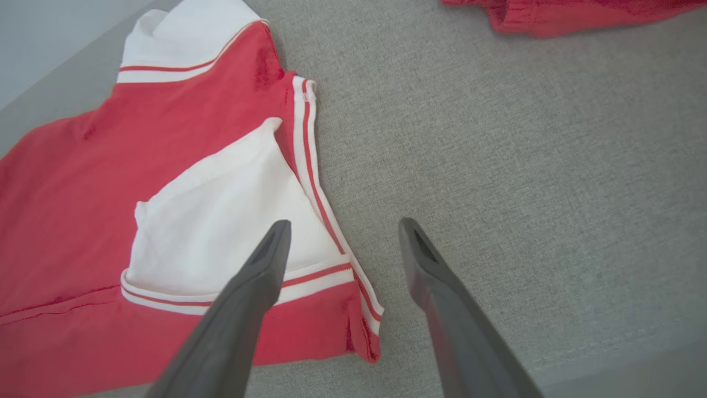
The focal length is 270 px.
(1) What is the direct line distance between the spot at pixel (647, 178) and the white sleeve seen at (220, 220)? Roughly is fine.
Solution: 238 mm
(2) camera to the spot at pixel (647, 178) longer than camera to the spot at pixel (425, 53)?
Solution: no
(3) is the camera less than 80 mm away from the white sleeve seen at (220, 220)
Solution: no
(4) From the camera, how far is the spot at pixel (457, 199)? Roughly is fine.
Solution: 156 mm
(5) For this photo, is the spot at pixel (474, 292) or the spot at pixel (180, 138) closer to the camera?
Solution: the spot at pixel (474, 292)
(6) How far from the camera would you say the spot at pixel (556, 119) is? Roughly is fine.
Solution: 151 mm
